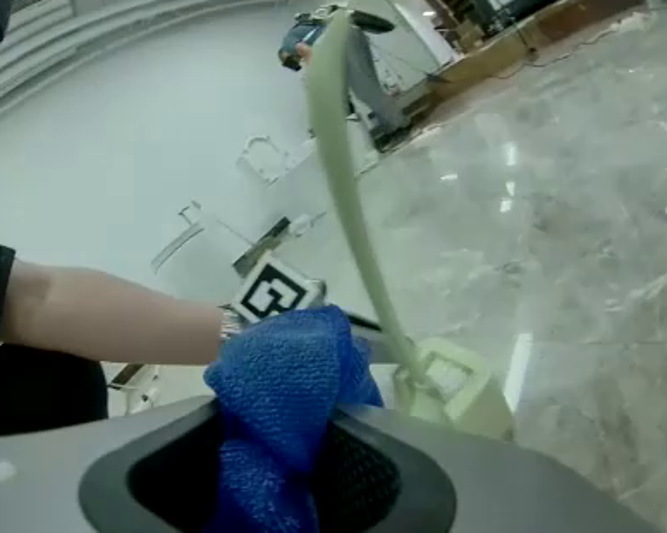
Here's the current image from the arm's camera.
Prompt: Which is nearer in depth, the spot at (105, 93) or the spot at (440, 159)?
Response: Of the spot at (440, 159) and the spot at (105, 93), the one nearer the lens is the spot at (440, 159).

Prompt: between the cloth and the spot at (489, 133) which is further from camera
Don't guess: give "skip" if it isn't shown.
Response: Of the cloth and the spot at (489, 133), the more remote from the camera is the spot at (489, 133).

